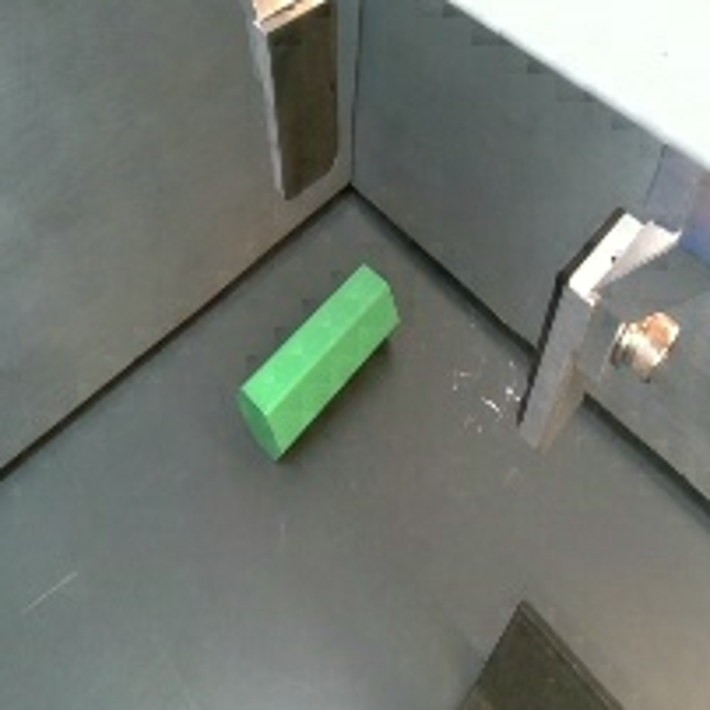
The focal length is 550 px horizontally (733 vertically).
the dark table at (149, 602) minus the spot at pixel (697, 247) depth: 19.7 centimeters.
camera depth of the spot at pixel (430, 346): 36.4 centimeters.
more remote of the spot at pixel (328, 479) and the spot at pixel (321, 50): The spot at pixel (328, 479).
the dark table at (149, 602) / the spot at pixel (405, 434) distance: 15.8 centimeters.
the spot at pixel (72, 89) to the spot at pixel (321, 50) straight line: 25.9 centimeters.
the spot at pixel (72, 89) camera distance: 33.6 centimeters.
